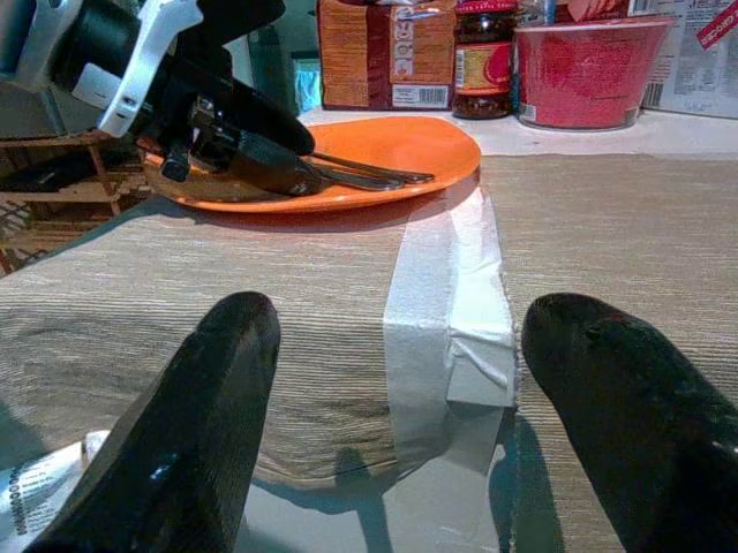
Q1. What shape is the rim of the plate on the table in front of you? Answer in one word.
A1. Round

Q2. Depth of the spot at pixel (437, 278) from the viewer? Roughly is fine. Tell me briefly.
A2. Its depth is about 19 centimetres.

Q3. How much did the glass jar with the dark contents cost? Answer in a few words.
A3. Can't tell from the photo.

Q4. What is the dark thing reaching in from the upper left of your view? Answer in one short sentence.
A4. It is another robot gripper or arm.

